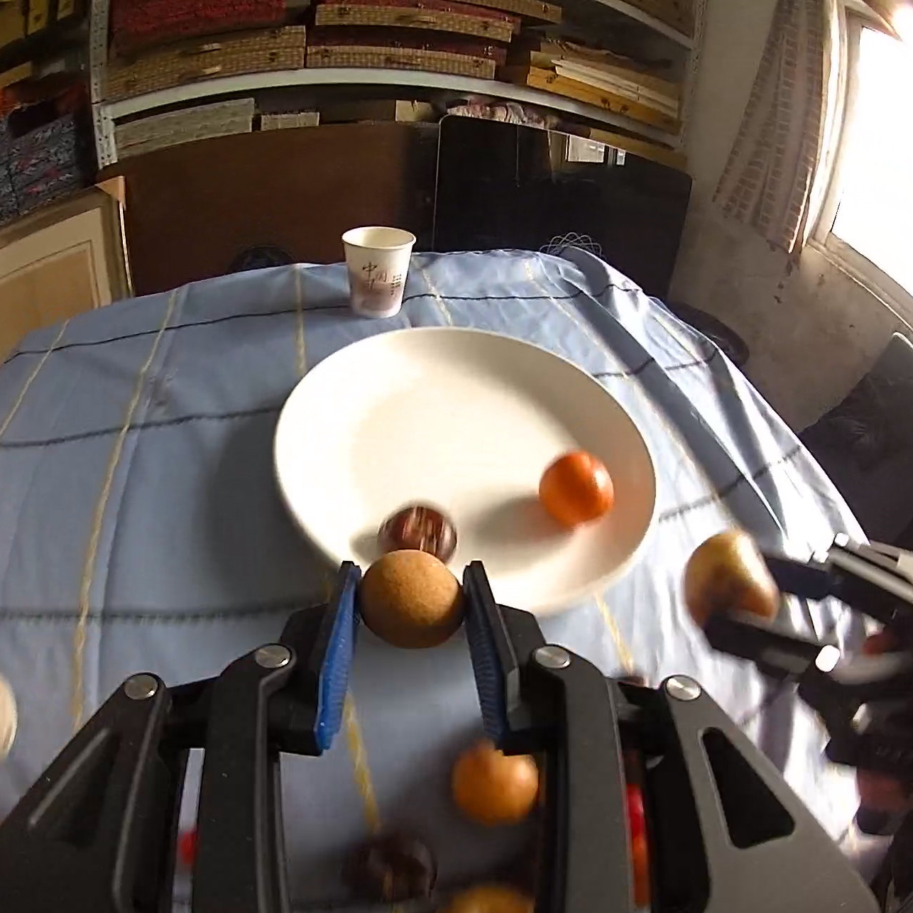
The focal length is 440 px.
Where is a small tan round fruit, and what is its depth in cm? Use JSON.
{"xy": [410, 597], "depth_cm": 10.9}
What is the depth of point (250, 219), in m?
0.996
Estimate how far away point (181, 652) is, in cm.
20.0
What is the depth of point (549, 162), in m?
1.003
